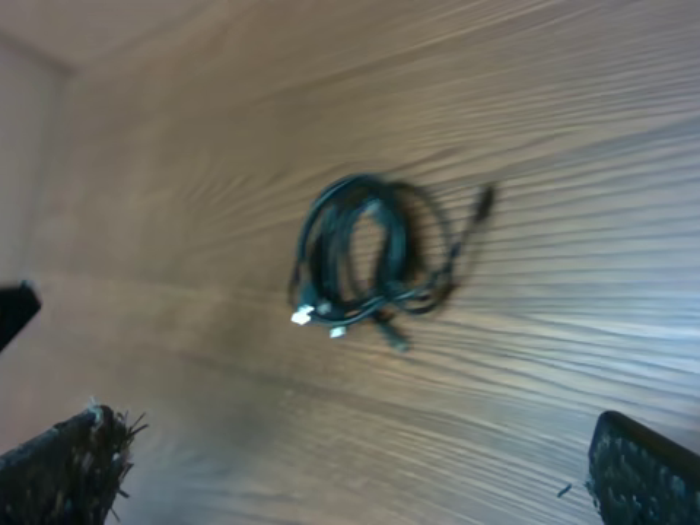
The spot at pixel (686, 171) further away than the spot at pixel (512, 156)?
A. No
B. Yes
A

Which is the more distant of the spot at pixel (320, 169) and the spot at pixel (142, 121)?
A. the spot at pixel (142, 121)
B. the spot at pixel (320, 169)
A

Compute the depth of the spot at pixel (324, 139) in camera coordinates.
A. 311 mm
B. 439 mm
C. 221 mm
B

